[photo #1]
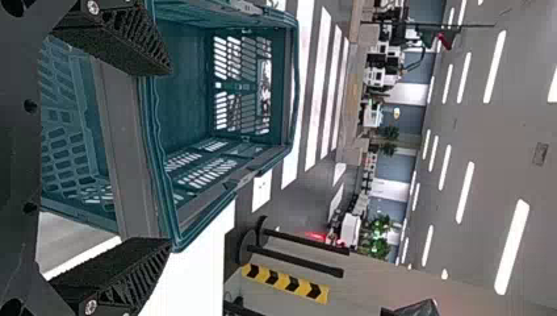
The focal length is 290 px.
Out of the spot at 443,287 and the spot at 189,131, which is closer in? The spot at 189,131
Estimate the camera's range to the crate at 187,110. 0.44 metres
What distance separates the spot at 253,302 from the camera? 2.61 metres
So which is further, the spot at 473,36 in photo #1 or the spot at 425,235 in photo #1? The spot at 425,235 in photo #1
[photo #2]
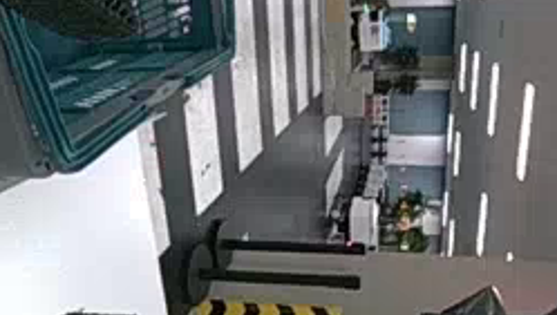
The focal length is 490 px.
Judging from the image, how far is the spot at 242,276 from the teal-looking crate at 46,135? 2.38 metres
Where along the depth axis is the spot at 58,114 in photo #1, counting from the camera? 0.21 metres
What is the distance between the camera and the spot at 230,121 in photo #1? 0.49 metres
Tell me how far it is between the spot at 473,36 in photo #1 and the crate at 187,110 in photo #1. 8.62 metres
